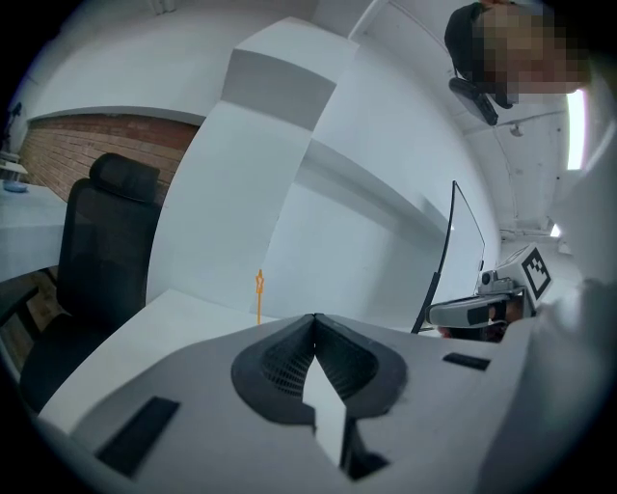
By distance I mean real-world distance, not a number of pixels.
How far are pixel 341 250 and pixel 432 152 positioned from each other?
101.6 centimetres

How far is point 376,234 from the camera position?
830 mm

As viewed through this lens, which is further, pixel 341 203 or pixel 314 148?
pixel 341 203

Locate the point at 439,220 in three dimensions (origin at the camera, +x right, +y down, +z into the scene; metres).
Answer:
(0.901, -0.173, 0.814)

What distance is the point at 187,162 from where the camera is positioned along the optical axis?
0.368 m

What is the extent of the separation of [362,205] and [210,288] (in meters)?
0.813

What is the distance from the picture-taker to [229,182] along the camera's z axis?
1.377 ft

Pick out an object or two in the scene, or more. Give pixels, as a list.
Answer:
- black office chair (97, 241)
- orange star stick (259, 291)

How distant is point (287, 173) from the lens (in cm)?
47.1

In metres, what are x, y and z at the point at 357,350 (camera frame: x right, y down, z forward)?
(0.023, 0.052, 0.060)

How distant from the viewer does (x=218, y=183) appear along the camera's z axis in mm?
409

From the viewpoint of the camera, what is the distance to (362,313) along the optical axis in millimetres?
859

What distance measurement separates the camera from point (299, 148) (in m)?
0.474

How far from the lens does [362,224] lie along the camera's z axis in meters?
0.793

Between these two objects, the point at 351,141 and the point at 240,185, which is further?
the point at 351,141

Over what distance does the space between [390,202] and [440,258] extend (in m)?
0.894

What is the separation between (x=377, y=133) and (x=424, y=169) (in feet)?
1.395
